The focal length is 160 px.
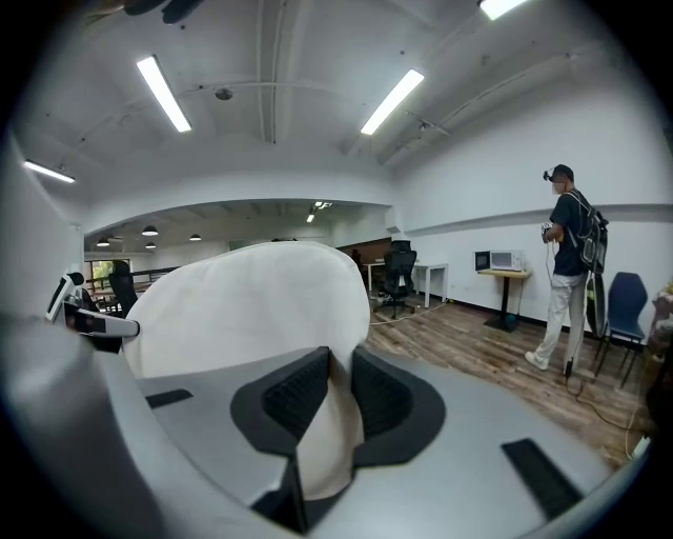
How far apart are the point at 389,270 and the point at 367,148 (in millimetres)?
2737

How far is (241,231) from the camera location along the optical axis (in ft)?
18.112

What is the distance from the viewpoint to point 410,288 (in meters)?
2.257

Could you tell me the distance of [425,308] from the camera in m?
2.471

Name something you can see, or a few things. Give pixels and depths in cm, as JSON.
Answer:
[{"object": "cushion", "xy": [247, 306], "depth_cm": 14.9}]

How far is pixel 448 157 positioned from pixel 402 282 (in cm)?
231.4

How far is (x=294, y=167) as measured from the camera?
2755mm

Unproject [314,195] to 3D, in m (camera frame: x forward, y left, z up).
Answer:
(2.928, 0.485, 1.473)

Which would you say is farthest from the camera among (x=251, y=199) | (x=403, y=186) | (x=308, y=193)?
(x=403, y=186)

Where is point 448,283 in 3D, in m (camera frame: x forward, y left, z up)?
(2.616, -2.023, -0.249)

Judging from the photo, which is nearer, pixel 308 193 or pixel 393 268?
pixel 393 268

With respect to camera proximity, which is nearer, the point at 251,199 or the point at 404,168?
the point at 251,199

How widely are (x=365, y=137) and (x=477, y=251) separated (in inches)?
113.12

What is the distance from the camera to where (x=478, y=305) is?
206.4 centimetres

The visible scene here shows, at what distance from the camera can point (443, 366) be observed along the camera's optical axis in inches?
43.10

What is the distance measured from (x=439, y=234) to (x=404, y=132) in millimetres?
2080

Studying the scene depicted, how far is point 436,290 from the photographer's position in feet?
9.473

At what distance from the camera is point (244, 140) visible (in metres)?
2.345
